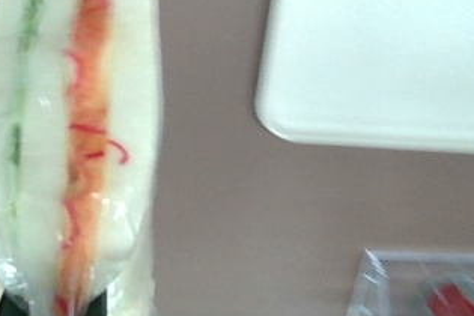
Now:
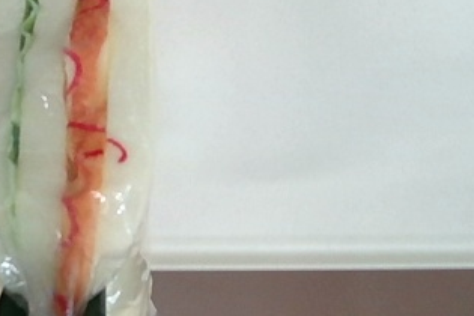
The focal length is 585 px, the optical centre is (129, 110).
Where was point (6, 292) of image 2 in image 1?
on the gripper
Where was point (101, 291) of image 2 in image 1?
moved
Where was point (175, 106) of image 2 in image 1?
[365, 9]
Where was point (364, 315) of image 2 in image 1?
out of view
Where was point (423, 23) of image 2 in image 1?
out of view
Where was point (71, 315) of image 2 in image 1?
moved
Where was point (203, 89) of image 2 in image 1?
out of view
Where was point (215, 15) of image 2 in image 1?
out of view
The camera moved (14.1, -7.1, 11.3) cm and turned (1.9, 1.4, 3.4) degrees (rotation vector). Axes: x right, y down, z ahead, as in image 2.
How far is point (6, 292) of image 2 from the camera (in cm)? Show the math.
Same point in image 1: it moves with the camera, so can't triangulate
Depth by eye ≈ 14.0 cm
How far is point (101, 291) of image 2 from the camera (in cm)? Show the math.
Same point in image 1: it moved, so can't triangulate
Depth by eye ≈ 13.5 cm
